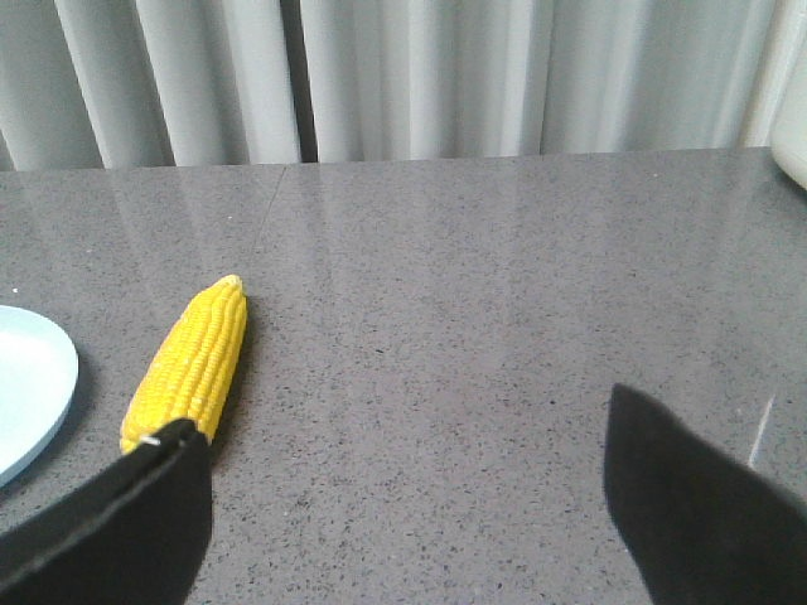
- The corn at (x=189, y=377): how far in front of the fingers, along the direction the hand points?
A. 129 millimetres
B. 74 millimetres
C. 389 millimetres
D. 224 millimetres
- D
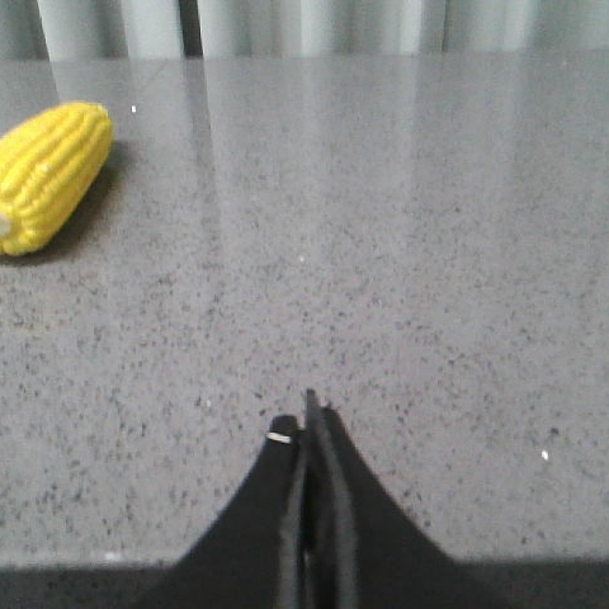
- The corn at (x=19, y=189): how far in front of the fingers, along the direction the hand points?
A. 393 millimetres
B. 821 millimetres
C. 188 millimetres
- C
